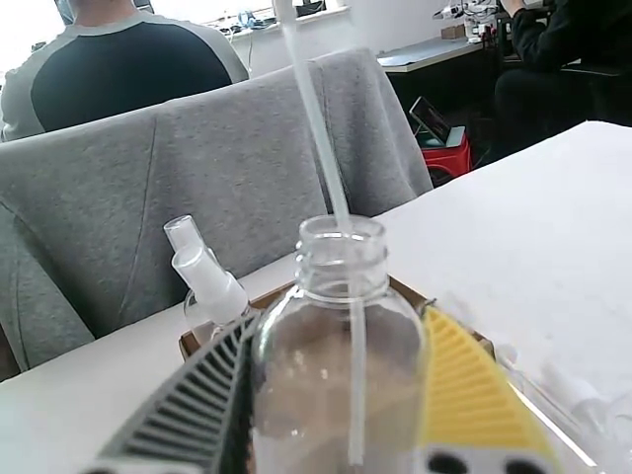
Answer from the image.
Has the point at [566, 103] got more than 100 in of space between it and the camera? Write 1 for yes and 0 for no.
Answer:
0
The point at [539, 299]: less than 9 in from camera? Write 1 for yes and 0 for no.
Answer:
0
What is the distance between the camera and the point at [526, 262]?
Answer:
approximately 15.3 in
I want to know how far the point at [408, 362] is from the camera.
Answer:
approximately 3.9 in
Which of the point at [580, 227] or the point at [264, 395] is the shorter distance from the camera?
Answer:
the point at [264, 395]
